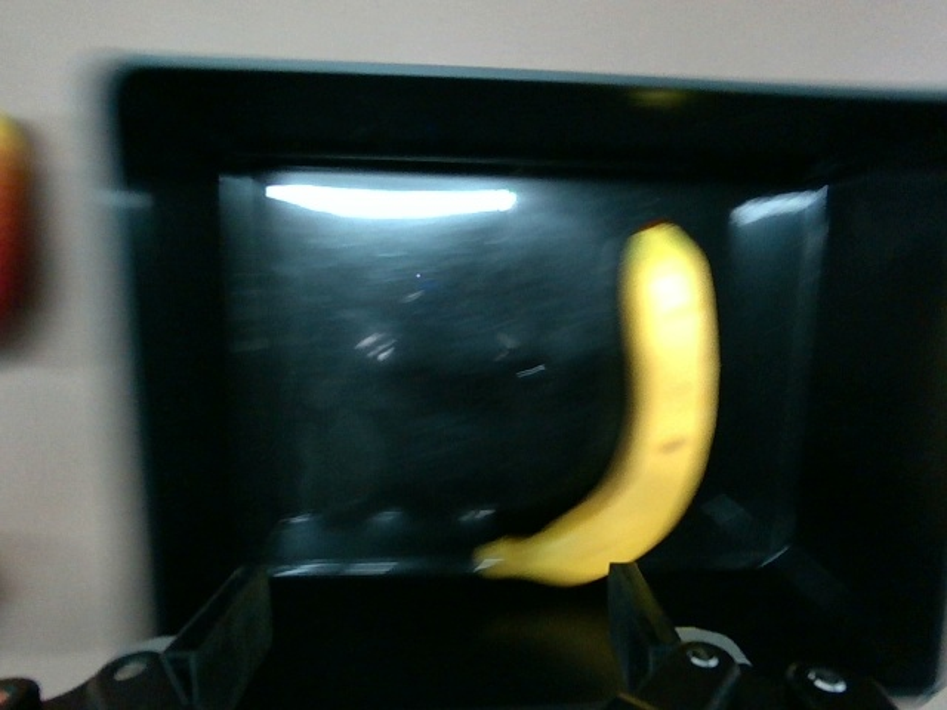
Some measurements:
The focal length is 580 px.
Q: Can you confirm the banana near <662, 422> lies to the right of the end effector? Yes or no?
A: Yes.
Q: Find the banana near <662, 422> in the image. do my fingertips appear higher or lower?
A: Lower.
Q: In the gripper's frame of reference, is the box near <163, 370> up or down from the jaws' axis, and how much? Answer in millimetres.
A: Up by 53 millimetres.
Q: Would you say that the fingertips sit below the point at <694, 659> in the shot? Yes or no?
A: No.
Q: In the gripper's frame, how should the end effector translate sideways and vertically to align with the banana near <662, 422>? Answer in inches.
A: Right by 3.9 inches / up by 0.9 inches.
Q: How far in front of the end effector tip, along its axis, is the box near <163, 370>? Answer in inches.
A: About 2.5 inches.
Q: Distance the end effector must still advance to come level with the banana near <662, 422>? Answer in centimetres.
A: About 11.4 centimetres.
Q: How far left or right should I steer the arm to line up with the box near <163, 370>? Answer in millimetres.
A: Left by 112 millimetres.
